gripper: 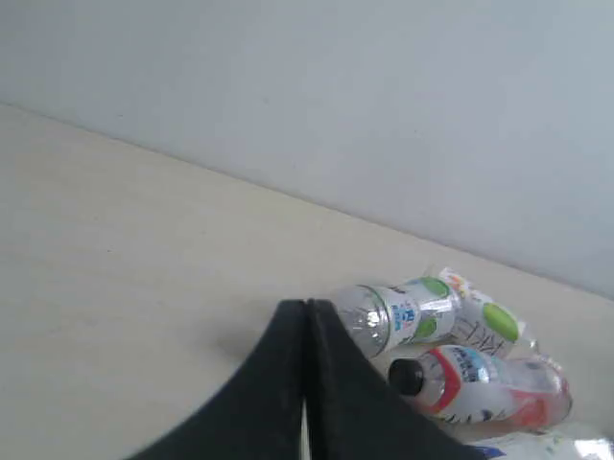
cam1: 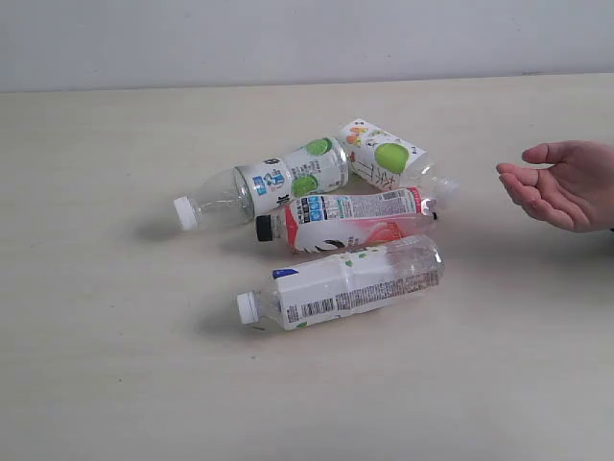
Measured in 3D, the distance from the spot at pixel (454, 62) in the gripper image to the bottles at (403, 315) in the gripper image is 41 cm.
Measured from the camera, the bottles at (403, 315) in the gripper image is 46 cm away.
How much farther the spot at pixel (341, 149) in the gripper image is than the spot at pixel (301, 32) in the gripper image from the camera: 10 cm.
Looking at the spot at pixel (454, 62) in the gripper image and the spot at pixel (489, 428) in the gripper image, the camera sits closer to the spot at pixel (489, 428) in the gripper image.
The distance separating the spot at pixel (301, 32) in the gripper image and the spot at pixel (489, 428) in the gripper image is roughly 51 cm.
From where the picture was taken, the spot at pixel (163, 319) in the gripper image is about 41 cm away.
